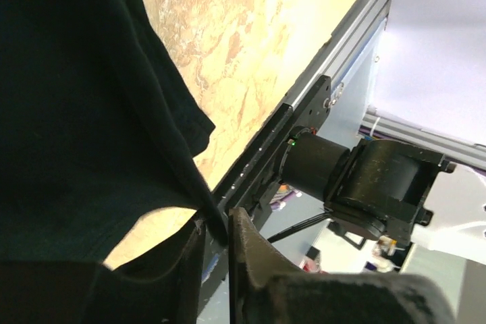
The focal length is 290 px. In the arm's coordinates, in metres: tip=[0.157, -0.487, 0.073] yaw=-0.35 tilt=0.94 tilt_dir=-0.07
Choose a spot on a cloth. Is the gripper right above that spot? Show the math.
Cloth: at (79, 127)
Going straight down, the gripper lands at: (150, 172)
Offset right in the image ≈ -0.031 m
Offset up in the image ≈ 0.043 m
Image right, in the arm's axes = (cos(yaw), sin(yaw)) = (cos(-0.35), sin(-0.35)) = (0.939, -0.343)
Image up, in the arm's axes = (-sin(yaw), cos(yaw)) = (0.343, 0.939)
Move = offset right * image right + offset up * image up = -0.031 * (0.939, -0.343) + 0.043 * (0.343, 0.939) = (-0.014, 0.051) m
Target = tip + move = (0.157, -0.487) + (-0.014, 0.051) = (0.143, -0.436) m
Length of the move = sqrt((-0.014)^2 + 0.051^2) = 0.053 m
Lined up (within 0.02 m)? 0.053 >= 0.02, so no
